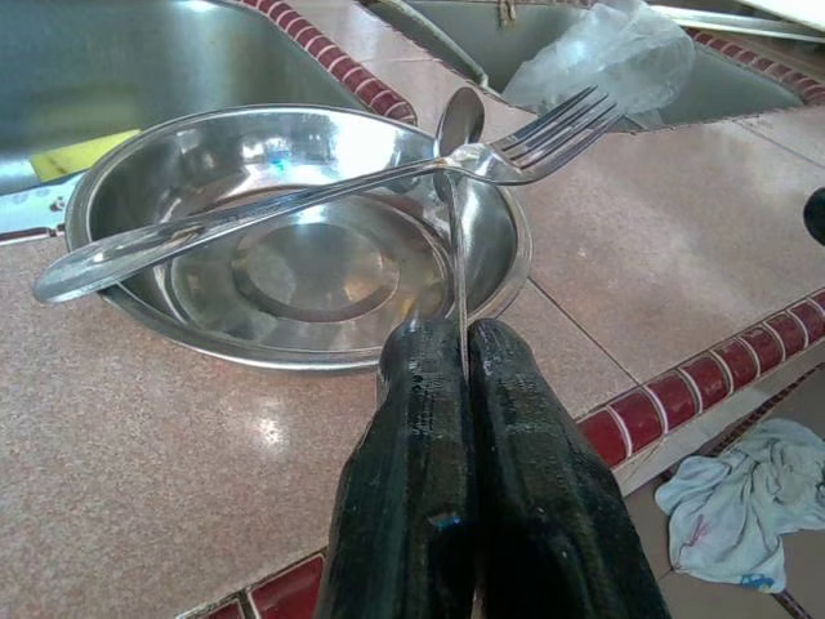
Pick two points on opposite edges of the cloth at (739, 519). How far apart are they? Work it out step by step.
Actual size ≈ 27.1 cm
Edges: (739, 440), (739, 584)
Size in the image = 584 − 440 = 144 px
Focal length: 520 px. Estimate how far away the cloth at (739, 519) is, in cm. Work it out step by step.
Depth = focal length × actual size ÷ size in the image = 520 × 27.1 ÷ 144 = 97.9 cm
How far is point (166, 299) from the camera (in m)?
0.168
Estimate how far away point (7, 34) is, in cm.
37.6
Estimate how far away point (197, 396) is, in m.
0.150
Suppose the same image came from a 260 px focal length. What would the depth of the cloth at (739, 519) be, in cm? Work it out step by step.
Depth = focal length × actual size ÷ size in the image = 260 × 27.1 ÷ 144 = 48.9 cm
